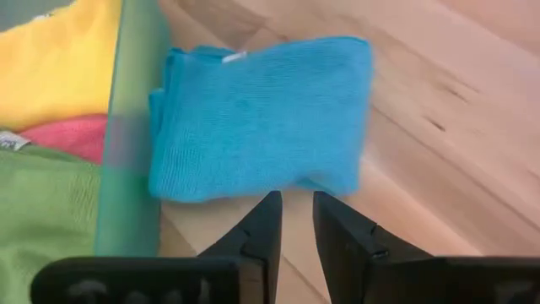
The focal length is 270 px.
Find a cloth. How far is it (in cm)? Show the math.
Pixel: (257, 116)
Edge pixels: (151, 125), (365, 114)
Span in pixels = sqrt((365 - 151)**2 + (125 - 114)**2) = 214 px
Real span ~ 13.9 cm
Distance = focal length * real span / span in pixels = 270 * 13.9 / 214 = 17.5 cm
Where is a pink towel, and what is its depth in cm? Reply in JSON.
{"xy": [73, 135], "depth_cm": 18.8}
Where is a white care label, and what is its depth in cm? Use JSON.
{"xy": [13, 142], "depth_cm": 18.5}
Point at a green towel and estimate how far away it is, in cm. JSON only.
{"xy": [49, 181], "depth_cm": 16.4}
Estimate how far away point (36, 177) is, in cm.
16.6
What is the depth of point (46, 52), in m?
0.20
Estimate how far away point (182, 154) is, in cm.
17.2
